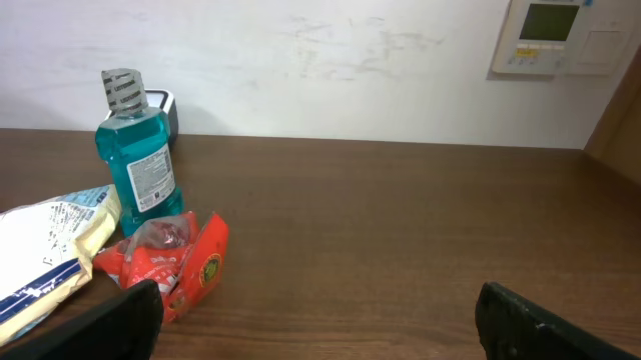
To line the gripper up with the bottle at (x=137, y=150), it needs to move 6.8 inches to the left.
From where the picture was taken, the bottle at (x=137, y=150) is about 12.1 inches away.
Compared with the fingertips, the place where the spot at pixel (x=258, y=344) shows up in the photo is lower.
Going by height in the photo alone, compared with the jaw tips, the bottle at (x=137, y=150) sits higher.
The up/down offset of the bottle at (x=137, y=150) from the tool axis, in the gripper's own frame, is 1.3 inches down.
